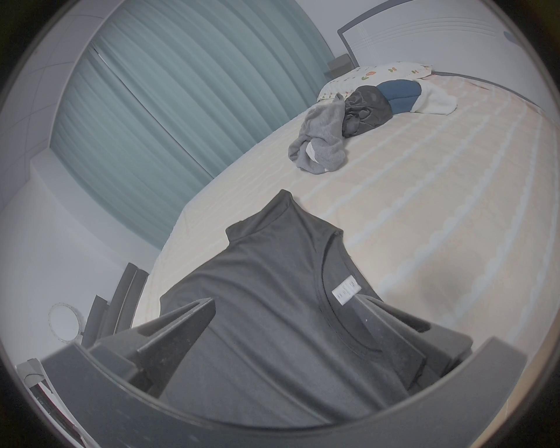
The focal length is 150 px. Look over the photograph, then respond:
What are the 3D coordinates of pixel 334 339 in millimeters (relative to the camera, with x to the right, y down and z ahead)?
(60, 127, 138)

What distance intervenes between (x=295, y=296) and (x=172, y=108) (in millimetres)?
1775

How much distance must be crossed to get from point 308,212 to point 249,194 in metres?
0.288

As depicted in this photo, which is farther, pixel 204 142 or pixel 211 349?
pixel 204 142

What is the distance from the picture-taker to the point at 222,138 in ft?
4.213

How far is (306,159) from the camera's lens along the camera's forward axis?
37.0cm

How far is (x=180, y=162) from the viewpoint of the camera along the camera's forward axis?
1.354 metres

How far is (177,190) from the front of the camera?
154.8cm

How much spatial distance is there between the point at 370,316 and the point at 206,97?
1.679 meters

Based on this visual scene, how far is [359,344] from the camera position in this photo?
4.74 inches

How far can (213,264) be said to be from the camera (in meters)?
0.368

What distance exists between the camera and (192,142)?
4.108ft

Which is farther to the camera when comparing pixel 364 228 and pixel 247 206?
pixel 247 206

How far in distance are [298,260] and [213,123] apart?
1524 mm

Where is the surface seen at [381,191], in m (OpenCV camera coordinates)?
(0.168, -0.054, 0.220)

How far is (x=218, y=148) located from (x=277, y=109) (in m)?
0.680

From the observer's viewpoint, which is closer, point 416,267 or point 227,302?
point 416,267

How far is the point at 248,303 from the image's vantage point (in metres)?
0.236

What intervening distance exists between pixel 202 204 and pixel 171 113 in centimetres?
107.2

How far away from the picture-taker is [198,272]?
389 mm

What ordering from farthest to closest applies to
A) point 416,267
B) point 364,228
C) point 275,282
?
point 275,282 > point 364,228 > point 416,267

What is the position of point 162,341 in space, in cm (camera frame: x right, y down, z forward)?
(-4.9, 4.9, 4.3)

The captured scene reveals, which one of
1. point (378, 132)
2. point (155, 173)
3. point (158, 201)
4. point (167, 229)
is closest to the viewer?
point (378, 132)
